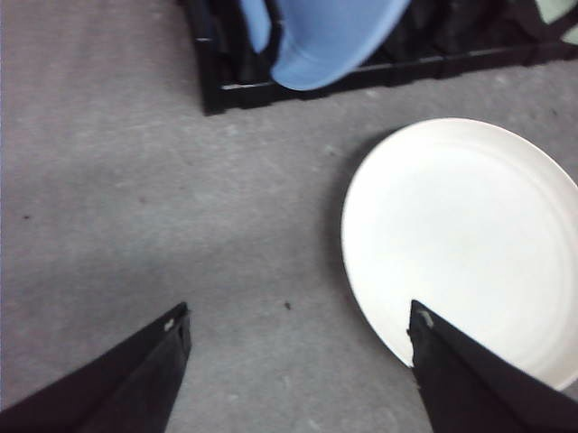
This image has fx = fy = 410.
- Quick sanity check: the blue plate seen at (330,41) more than 14 cm out from the camera?
(A) Yes
(B) No
- A
- From the camera, how far is the black dish rack seen at (225,86)?
(A) 7.1 cm
(B) 30.7 cm
(C) 11.5 cm
(D) 18.8 cm
- B
- Which of these is closer to the viewer: the spot at pixel (154,393) or the spot at pixel (515,62)?
(A) the spot at pixel (154,393)
(B) the spot at pixel (515,62)
- A
- Which of the white plate seen at (461,244) and the spot at pixel (134,390) is at the front, depth-wise?
(A) the spot at pixel (134,390)
(B) the white plate seen at (461,244)
- A
- Let me know how far beyond the spot at pixel (388,320) the spot at pixel (521,180) sits along the viewing direction.
(A) 11.7 cm
(B) 16.4 cm
(C) 8.3 cm
(D) 5.9 cm
- D
- Tell me how far into the scene the spot at pixel (206,112) sits, measured from the camera.
(A) 59.6 cm
(B) 31.9 cm
- B
- What's the distance from my viewpoint to the spot at pixel (19,65)?
(A) 30.8 cm
(B) 51.6 cm
- A
